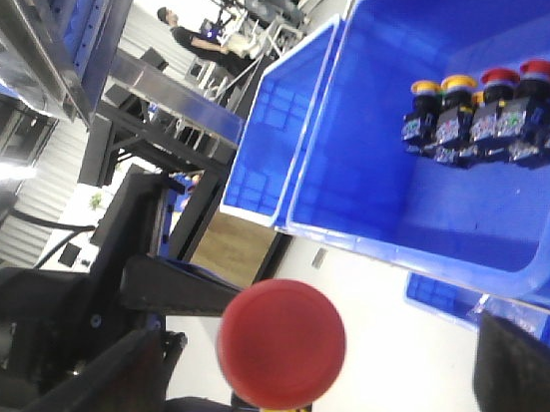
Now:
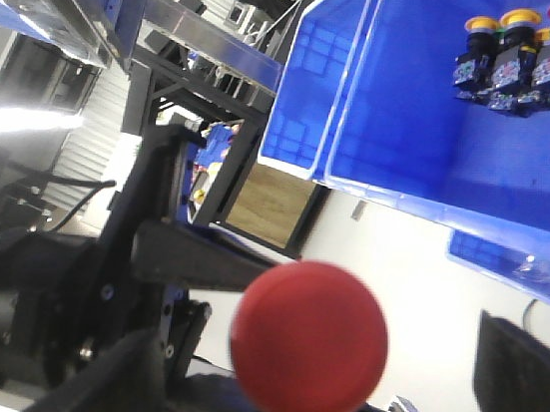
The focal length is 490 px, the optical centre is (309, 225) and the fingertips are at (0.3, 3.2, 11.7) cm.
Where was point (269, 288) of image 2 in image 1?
[249, 300]
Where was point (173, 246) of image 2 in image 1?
[158, 277]
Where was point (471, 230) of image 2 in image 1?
[420, 268]
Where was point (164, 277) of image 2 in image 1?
[150, 305]
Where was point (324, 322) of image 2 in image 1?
[291, 327]
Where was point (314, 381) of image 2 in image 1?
[284, 373]
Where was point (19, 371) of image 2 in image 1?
[12, 395]
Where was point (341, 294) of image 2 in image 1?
[308, 304]
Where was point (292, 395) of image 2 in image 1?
[270, 384]
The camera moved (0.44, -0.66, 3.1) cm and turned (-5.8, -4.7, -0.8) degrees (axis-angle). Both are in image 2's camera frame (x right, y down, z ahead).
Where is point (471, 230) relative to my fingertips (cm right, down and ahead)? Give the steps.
In image 1: (420, 268)
Lens distortion: small
With the camera's turn undone = (420, 268) rotated by (5.8, 4.7, 0.8) degrees = (462, 221)
Parallax in x = 462 − 471 = -9 px, too small to triangulate
Depth by eye ≈ 32.1 cm
Right of the camera = (x − centre x) × depth ÷ focal length = (471 − 309) × 32.1 ÷ 490 = 10.6 cm
Down from the camera = (y − centre y) × depth ÷ focal length = (230 − 225) × 32.1 ÷ 490 = 0.3 cm
Offset = (right, down, depth) − fingertips = (10.6, 0.3, 32.1) − (0.3, 3.2, 11.7) = (10.3, -2.9, 20.4) cm
Between the fingers? no
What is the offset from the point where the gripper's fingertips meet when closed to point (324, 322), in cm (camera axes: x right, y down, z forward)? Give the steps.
In image 1: (291, 327)
Lens distortion: small
With the camera's turn undone = (291, 327) rotated by (5.8, 4.7, 0.8) degrees = (330, 276)
Parallax in y = 276 − 322 = -46 px
Pixels from centre = 276 − 225 = 51 px
Depth = (focal length × move down − pixels from centre × move ahead) ÷ parallax = (490 × (-0.66) − 51 × 3.1) ÷ (-46) = (-323.4 − 158.1) ÷ (-46) = -481.5 ÷ (-46) = 10.5 cm
Right of the camera = (x − centre x) × depth ÷ focal length = (324 − 309) × 10.5 ÷ 490 = 0.3 cm
Down from the camera = (y − centre y) × depth ÷ focal length = (322 − 225) × 10.5 ÷ 490 = 2.1 cm
Offset = (right, down, depth) − fingertips = (0.3, 2.1, 10.5) − (0.3, 3.2, 11.7) = (0.0, -1.1, -1.2) cm
Between the fingers? maybe
